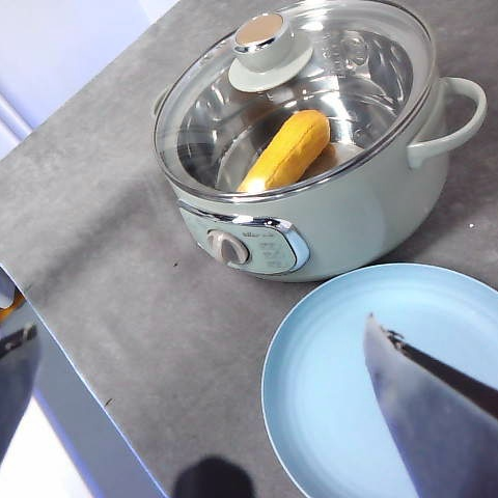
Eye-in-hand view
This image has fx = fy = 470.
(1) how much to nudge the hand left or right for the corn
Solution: 0.088 metres to the right.
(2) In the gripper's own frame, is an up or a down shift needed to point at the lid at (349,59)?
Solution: Up.
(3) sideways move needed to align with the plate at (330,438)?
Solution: 0.015 metres to the right.
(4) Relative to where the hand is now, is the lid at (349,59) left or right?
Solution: Right.
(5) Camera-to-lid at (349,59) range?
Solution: 0.447 metres.
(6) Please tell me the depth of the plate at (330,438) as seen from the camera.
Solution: 0.057 metres.
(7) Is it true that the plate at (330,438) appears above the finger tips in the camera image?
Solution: No.
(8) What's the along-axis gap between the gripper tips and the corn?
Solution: 0.324 metres.
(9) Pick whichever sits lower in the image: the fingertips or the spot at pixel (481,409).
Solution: The spot at pixel (481,409).
